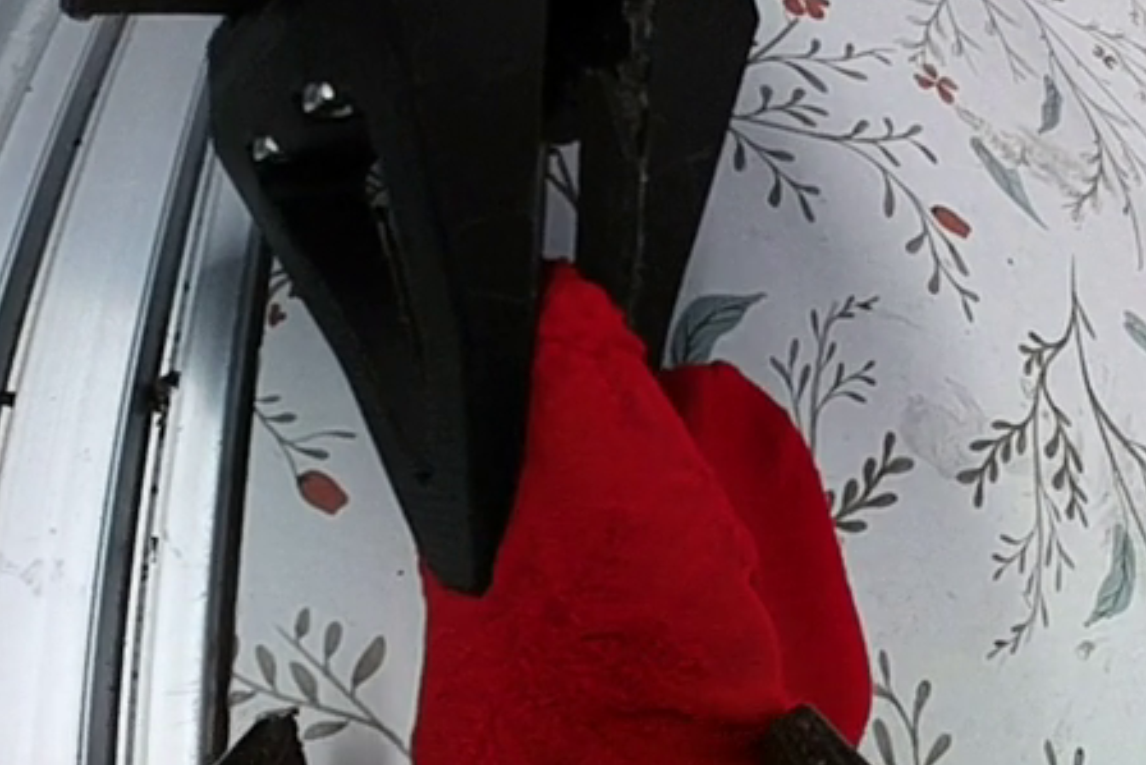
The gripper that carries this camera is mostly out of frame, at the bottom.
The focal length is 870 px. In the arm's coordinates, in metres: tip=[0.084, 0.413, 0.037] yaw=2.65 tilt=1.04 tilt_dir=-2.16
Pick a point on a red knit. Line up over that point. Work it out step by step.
Red knit: pixel (602, 697)
Going straight down, the gripper lands at: (535, 754)
Offset right in the image ~ 0.005 m
Offset up in the image ~ 0.005 m
Image right, in the arm's axes = (cos(yaw), sin(yaw)) = (cos(2.65), sin(2.65)) = (-0.882, 0.472)
Image up, in the arm's axes = (-sin(yaw), cos(yaw)) = (-0.472, -0.882)
Move = offset right * image right + offset up * image up = 0.005 * (-0.882, 0.472) + 0.005 * (-0.472, -0.882) = (-0.007, -0.002) m
Goal = tip + move = (0.084, 0.413) + (-0.007, -0.002) = (0.077, 0.411) m
Length of the move = sqrt((-0.007)**2 + (-0.002)**2) = 0.007 m
Already lined up (within 0.02 m)? 0.007 < 0.02, so yes
